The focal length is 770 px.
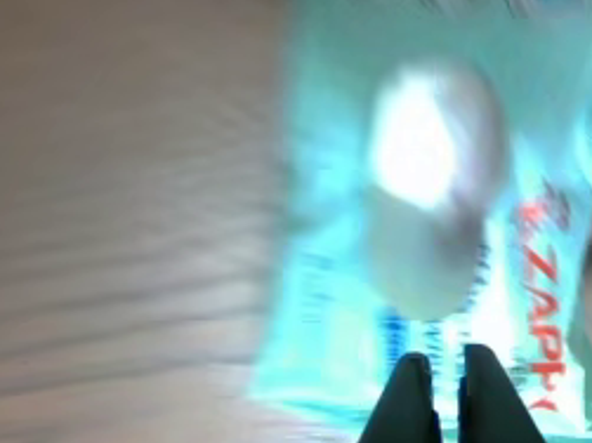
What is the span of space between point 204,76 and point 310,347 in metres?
0.065

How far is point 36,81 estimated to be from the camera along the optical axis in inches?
6.55

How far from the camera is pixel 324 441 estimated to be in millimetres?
192

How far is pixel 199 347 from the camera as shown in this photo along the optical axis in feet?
0.608

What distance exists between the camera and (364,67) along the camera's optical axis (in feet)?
0.499

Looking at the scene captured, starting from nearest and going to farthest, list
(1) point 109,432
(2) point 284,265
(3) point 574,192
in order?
(3) point 574,192 < (2) point 284,265 < (1) point 109,432

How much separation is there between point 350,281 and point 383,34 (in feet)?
0.182

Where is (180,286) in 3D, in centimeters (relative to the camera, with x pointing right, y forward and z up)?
(-2.5, 18.0, -1.4)

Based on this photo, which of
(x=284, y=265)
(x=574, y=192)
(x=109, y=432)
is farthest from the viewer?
(x=109, y=432)

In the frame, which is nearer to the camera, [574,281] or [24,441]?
[574,281]

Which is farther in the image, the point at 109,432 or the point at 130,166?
the point at 109,432

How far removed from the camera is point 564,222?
0.158m

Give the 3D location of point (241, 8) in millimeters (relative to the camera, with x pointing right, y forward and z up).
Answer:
(-11, 156, 43)

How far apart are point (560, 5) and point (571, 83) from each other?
0.016 m

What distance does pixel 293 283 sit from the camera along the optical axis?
0.175m

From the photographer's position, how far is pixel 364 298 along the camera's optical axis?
0.566 ft

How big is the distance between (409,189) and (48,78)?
78mm

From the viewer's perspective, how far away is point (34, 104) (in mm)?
168

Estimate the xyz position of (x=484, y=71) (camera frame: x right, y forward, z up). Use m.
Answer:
(0.038, 0.147, 0.030)

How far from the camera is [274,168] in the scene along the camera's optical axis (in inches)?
6.60

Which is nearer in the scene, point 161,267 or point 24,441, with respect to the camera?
point 161,267

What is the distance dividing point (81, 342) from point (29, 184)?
3.9 cm

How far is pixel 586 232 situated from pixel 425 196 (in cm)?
3.7
